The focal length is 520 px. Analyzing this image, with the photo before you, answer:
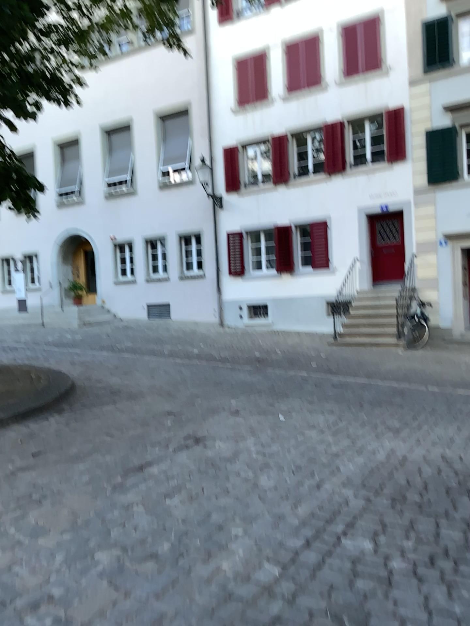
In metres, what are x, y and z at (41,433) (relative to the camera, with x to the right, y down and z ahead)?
(-1.76, 1.16, 4.77)

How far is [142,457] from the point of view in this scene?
13.7 feet

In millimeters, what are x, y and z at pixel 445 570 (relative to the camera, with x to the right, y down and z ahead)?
(1027, 1282, 2535)

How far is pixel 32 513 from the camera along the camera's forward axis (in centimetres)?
311

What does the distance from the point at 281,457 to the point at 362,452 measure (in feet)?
2.40

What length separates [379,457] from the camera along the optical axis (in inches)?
171

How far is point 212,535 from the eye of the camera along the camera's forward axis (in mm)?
2852

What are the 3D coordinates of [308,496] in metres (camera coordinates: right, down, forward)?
(0.49, 1.27, 3.47)

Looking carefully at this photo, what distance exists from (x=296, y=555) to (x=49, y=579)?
1.20 meters

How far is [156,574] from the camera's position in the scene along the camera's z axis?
8.02ft

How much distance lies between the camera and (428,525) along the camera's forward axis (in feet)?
9.97

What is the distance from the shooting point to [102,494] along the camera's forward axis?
3418mm

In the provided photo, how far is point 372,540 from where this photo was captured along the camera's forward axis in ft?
9.32

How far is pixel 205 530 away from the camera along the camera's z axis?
2908 mm
